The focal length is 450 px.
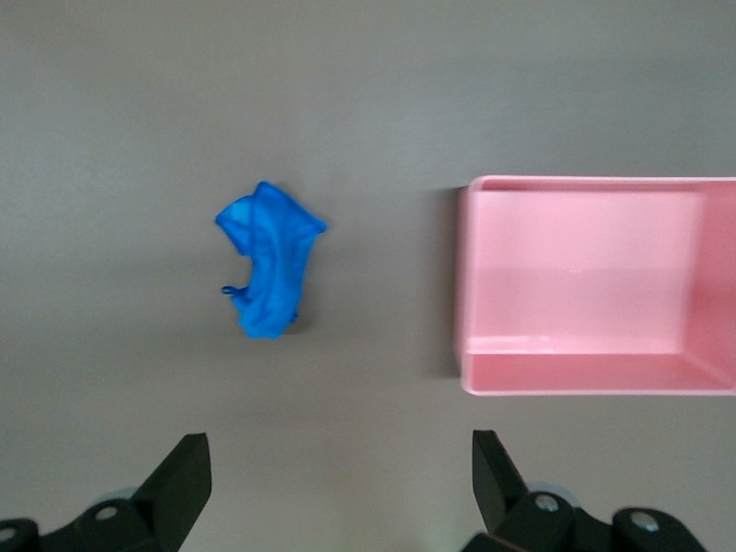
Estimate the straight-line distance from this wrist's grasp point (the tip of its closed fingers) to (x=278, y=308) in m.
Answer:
0.388

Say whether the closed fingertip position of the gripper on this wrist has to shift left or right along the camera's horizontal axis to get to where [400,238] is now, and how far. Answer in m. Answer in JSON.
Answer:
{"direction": "right", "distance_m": 0.049}

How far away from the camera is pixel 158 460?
2.046 ft

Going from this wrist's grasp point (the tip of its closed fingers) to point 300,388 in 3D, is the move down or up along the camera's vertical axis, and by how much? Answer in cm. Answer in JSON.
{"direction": "down", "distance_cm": 9.0}

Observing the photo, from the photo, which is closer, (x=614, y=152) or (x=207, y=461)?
(x=207, y=461)

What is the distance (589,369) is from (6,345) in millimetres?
762

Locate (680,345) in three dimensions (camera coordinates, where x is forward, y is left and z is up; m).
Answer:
(0.585, -0.411, -0.090)

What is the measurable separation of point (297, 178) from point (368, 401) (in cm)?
30.9

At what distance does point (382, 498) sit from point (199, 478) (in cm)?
55.7

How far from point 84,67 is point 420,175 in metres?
0.422

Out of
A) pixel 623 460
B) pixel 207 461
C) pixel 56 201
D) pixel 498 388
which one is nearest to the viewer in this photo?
pixel 207 461

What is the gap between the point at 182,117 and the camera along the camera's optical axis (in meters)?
0.536

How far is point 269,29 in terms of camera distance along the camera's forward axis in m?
0.516

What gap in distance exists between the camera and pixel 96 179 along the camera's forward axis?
21.67 inches

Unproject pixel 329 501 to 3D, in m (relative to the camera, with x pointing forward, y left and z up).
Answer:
(0.634, 0.059, -0.321)

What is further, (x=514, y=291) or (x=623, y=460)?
(x=623, y=460)

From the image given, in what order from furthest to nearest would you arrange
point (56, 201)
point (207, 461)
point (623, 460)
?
point (623, 460)
point (56, 201)
point (207, 461)

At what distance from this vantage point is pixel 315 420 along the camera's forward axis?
611 millimetres

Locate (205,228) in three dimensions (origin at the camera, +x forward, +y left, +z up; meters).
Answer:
(0.562, 0.210, 0.063)

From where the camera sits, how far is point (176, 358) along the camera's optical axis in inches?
23.43

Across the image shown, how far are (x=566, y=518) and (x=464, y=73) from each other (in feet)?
1.714

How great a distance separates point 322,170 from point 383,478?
0.431 meters

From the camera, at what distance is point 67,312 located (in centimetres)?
58.3

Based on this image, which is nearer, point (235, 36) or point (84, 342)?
point (235, 36)

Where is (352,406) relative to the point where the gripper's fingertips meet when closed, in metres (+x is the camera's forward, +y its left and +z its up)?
(0.443, 0.014, -0.116)

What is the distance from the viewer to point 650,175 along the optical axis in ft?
1.789

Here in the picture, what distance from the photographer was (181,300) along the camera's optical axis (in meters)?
0.580
